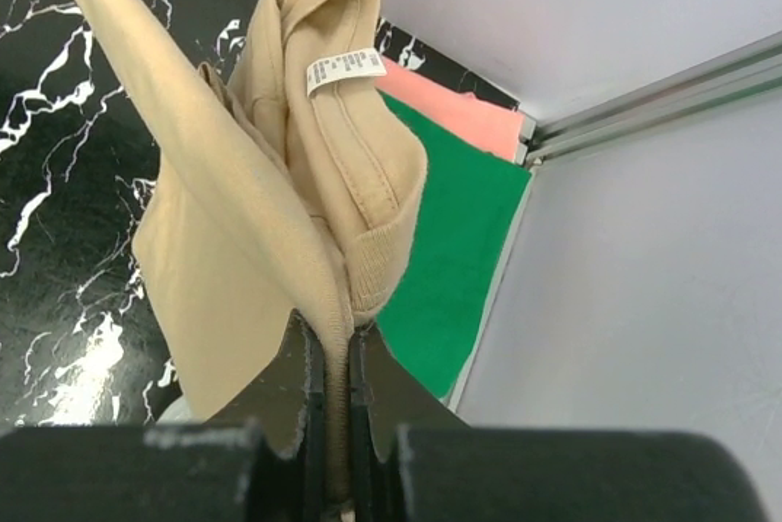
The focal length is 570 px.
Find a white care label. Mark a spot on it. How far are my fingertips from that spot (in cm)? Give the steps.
Where the fingertips would meet: pixel (338, 321), depth ≈ 14.9 cm
White care label: pixel (357, 64), depth ≈ 15.0 cm
Ahead = object depth − fingertip depth = 15.0 − 14.9 = 0.1 cm
Right of the fingertips ≈ 0.5 cm
Down from the fingertips ≈ -6.7 cm
Distance = √(ahead² + right² + down²) = √(0.1² + 0.5² + (-6.7)²) = 6.7 cm
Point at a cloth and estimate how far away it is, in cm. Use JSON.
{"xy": [482, 124], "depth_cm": 48.9}
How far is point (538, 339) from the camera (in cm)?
50.6
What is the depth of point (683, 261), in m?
0.399
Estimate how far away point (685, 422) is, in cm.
35.0
